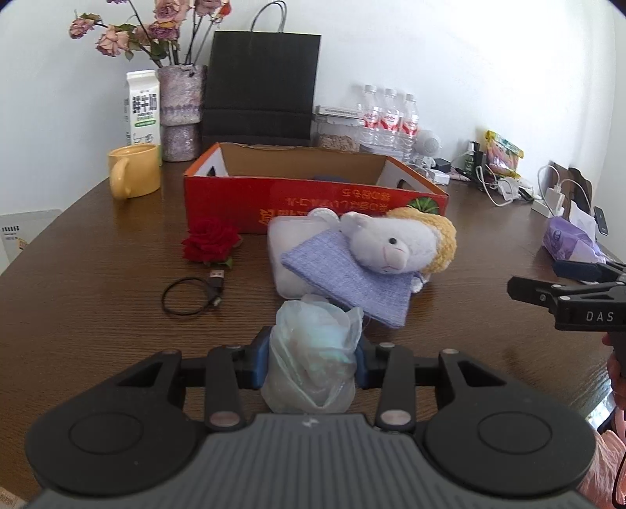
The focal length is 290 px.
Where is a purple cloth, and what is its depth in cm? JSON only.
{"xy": [322, 260], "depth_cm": 21.6}
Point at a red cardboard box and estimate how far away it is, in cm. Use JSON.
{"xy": [242, 184], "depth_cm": 30.4}
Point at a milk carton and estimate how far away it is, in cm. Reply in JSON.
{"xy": [142, 119], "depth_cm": 50.5}
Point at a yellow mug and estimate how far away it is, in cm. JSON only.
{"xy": [133, 165], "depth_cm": 38.7}
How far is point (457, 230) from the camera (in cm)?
44.0
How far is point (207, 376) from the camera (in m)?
0.077
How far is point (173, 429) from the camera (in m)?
0.051
